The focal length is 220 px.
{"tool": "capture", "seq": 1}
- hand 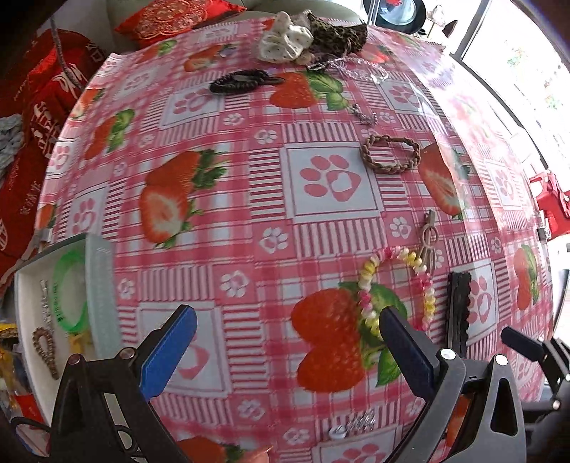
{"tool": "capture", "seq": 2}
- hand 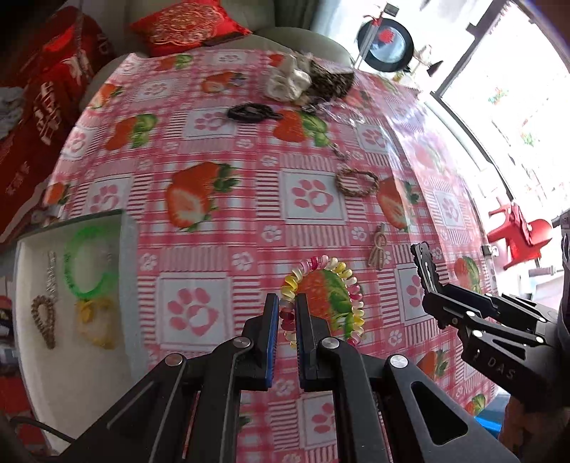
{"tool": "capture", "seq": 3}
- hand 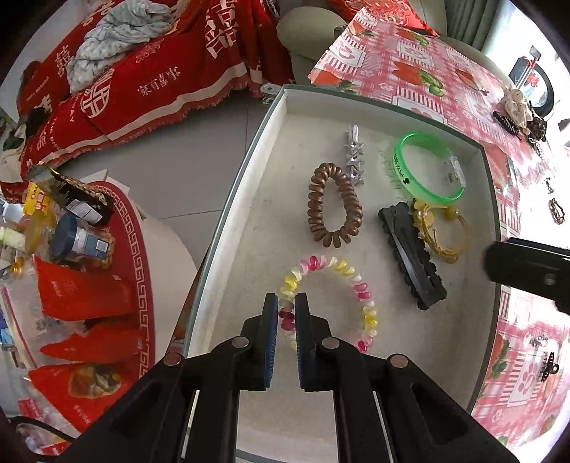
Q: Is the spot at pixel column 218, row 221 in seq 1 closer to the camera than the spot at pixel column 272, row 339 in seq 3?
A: no
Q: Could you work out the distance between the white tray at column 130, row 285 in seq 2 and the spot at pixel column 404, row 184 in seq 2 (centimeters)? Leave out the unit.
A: 36.2
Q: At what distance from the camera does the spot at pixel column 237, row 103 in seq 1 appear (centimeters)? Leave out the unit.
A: 18.8
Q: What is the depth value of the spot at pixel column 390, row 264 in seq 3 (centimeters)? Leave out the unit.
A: 14.5
